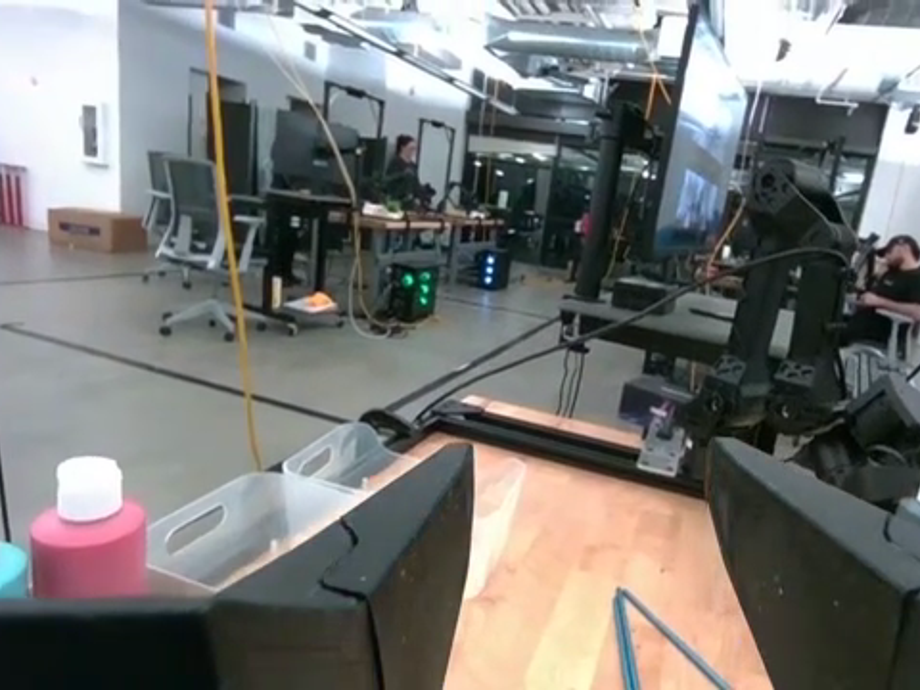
> Which way is the pink-red bottle seen at (x=87, y=535) from the gripper, left or right?
left
> Project the fingertip-to-pink-red bottle seen at (x=87, y=535) vector onto the approach axis: how long is it? I need it in cm. Digits only.
16.1
> As viewed from the wrist camera, by how much is the pink-red bottle seen at (x=87, y=535) above or below the gripper's line? I need it in cm. Digits only. Use signs: + is up.
-13.7
